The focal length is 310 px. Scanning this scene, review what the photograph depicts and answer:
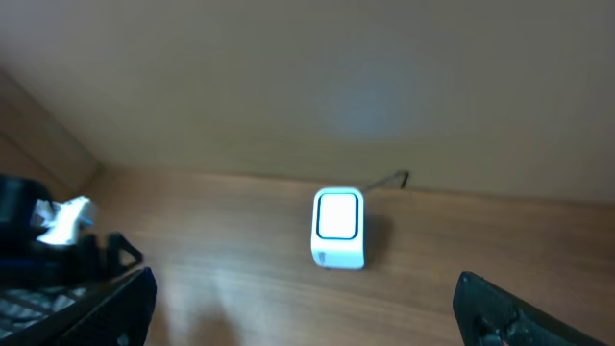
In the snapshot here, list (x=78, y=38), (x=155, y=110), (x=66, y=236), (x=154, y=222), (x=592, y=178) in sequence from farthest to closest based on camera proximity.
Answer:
(x=154, y=222)
(x=155, y=110)
(x=78, y=38)
(x=592, y=178)
(x=66, y=236)

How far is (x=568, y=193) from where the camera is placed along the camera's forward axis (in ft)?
1.721

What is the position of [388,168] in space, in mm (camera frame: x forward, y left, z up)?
(601, -162, 6)

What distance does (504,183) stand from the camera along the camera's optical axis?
54.7cm

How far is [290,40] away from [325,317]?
433 mm

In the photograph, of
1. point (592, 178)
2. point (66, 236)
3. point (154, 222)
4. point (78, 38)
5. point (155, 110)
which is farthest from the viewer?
point (154, 222)

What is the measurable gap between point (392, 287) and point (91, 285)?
1.441 ft

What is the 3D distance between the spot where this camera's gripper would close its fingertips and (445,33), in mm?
389

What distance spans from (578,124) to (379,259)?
35.2 cm

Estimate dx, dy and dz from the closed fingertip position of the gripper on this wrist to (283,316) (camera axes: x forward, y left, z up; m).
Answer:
(0.428, 0.035, -0.209)

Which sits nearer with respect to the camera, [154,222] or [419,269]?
[419,269]

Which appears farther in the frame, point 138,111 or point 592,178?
point 138,111

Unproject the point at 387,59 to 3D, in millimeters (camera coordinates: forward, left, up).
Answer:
(425, -114, 154)

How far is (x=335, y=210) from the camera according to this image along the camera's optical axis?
0.544m

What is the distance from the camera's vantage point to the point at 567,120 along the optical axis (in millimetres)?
422

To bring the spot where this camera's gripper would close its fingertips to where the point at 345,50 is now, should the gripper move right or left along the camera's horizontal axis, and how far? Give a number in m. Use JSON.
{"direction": "right", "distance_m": 0.057}

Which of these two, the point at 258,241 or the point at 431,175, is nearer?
the point at 431,175

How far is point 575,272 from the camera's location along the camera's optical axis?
467 millimetres

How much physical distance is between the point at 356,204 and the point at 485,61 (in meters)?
0.283

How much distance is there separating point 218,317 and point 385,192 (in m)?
0.395

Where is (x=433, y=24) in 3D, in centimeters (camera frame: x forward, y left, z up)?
(37.4, -15.6, 17.8)

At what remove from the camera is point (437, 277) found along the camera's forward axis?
508 mm

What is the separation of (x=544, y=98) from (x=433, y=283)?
0.312 metres

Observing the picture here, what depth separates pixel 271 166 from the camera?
0.704m

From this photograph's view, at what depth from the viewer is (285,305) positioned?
1.756ft

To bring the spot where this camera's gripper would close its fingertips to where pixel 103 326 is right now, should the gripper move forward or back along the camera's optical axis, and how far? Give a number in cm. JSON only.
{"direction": "back", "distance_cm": 2.3}

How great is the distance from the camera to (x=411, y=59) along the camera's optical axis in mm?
416
